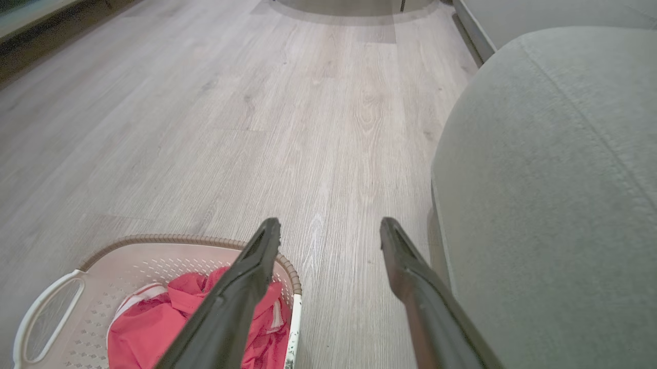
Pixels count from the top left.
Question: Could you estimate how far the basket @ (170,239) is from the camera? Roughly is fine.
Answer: Somewhere near 14 inches.

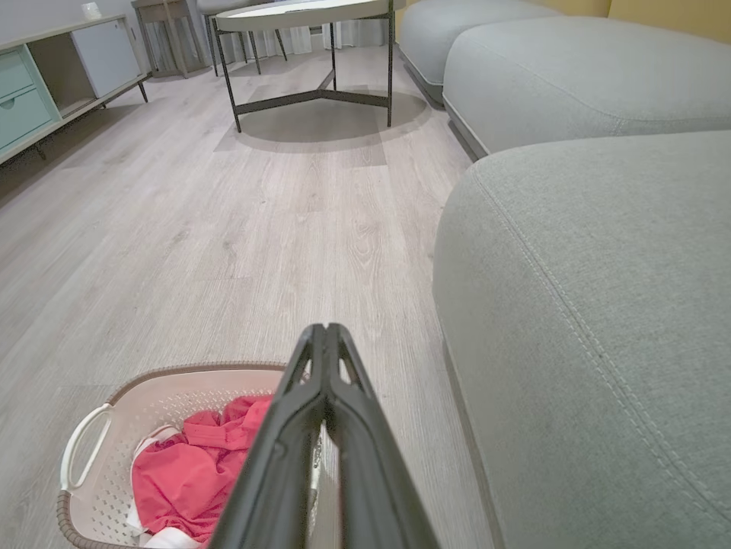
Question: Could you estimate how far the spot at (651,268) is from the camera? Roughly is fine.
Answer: Somewhere near 13 inches.

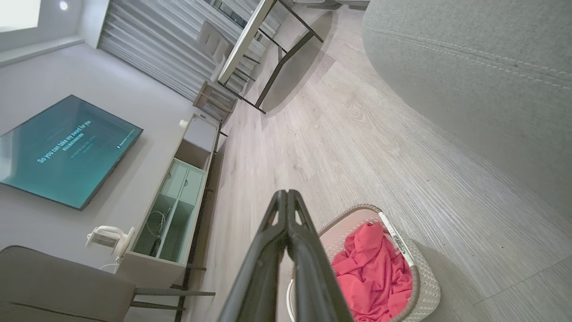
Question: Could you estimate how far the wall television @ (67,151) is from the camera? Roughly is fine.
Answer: Somewhere near 79 inches.

